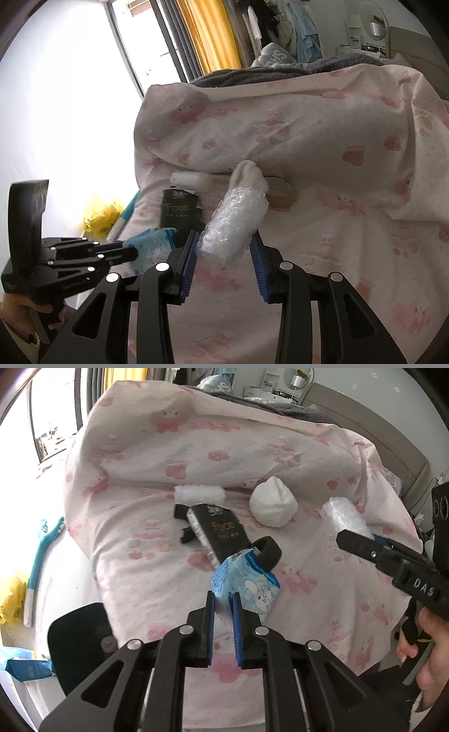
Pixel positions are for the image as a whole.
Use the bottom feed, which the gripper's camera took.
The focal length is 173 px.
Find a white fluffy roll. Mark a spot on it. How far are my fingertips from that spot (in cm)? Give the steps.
Where the fingertips would meet: pixel (223, 598), depth ≈ 13.1 cm
White fluffy roll: pixel (199, 495), depth ≈ 20.3 cm
Ahead = object depth - fingertip depth = 20.3 - 13.1 = 7.2 cm
Right of the fingertips ≈ -2.9 cm
Down from the fingertips ≈ -10.7 cm
Distance = sqrt(ahead^2 + right^2 + down^2) = sqrt(7.2^2 + (-2.9)^2 + (-10.7)^2) = 13.2 cm
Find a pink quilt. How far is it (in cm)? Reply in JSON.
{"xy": [168, 452], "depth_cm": 21.1}
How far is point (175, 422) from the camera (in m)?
0.216
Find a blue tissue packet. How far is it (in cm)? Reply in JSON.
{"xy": [247, 582], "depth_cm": 14.4}
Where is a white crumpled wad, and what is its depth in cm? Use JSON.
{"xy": [272, 505], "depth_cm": 21.1}
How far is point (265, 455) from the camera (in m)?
0.223
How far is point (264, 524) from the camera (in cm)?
23.8
